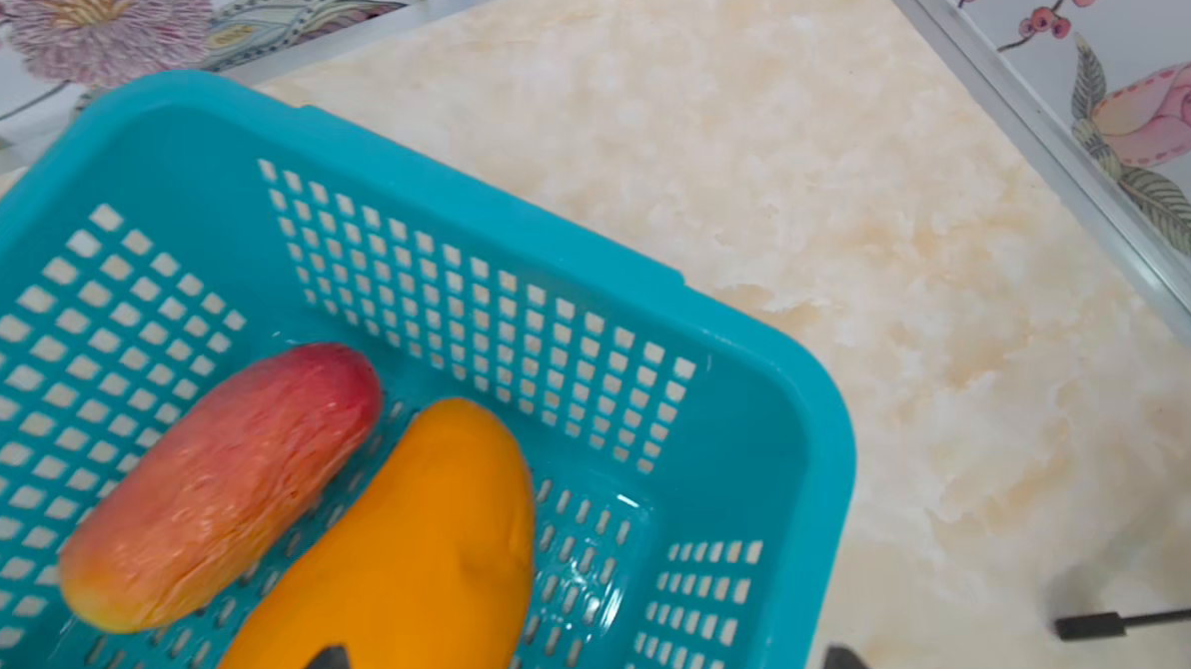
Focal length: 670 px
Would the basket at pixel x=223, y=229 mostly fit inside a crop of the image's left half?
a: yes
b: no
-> a: yes
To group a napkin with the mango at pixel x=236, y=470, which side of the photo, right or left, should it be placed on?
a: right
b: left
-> b: left
